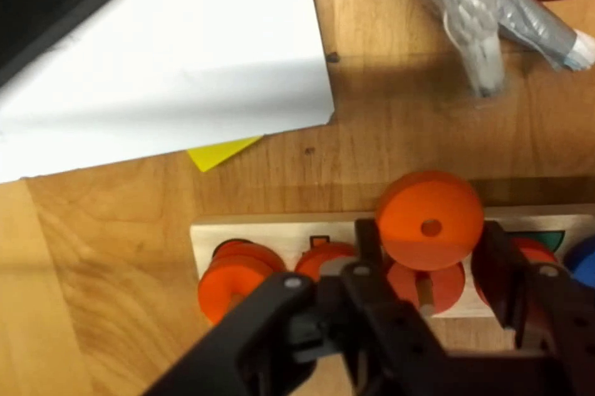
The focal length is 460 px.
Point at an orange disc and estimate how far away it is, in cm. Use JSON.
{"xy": [431, 216], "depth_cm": 15.4}
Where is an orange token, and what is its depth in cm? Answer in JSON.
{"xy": [411, 281], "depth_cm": 17.6}
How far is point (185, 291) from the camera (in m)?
0.239
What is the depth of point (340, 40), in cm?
18.7
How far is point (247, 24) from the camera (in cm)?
16.5
